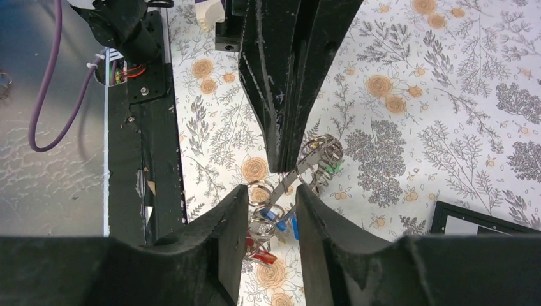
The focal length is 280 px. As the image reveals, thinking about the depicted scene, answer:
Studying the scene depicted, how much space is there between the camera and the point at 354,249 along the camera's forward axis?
0.065 metres

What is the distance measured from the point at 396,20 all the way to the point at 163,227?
513 millimetres

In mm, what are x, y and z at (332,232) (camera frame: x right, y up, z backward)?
(18, -23, -82)

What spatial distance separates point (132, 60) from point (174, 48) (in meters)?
0.079

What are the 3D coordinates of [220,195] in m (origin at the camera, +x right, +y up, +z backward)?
(-0.079, -0.059, -0.416)

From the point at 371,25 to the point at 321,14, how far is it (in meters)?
0.410

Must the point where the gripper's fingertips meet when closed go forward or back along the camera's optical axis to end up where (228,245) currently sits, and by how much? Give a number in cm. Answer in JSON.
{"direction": "back", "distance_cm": 5.7}

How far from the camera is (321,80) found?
155mm

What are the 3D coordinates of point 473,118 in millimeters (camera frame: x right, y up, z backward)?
(297, 56, -405)

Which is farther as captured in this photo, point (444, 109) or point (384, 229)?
point (444, 109)

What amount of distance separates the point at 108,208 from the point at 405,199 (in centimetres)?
44.5

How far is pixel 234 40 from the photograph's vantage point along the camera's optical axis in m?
0.187

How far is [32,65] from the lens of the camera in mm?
547

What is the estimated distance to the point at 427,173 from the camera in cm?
38.9

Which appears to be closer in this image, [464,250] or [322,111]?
[464,250]

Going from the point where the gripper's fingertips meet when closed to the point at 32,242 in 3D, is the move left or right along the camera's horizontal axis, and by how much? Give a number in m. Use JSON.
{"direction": "left", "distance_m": 0.029}

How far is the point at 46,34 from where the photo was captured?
22.44 inches

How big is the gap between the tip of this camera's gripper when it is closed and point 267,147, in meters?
0.041

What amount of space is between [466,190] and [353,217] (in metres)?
0.157

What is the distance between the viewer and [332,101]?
1.450 ft

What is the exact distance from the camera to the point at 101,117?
0.485 meters

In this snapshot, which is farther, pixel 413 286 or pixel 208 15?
pixel 208 15

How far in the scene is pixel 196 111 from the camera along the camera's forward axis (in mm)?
467

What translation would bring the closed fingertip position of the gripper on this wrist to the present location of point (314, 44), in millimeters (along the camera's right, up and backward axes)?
(22, 76, 8)

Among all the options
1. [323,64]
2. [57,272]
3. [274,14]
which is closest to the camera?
[57,272]

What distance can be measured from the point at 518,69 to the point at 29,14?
942mm

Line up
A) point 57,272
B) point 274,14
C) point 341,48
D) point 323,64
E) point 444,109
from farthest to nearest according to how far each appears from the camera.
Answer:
1. point 341,48
2. point 444,109
3. point 323,64
4. point 274,14
5. point 57,272
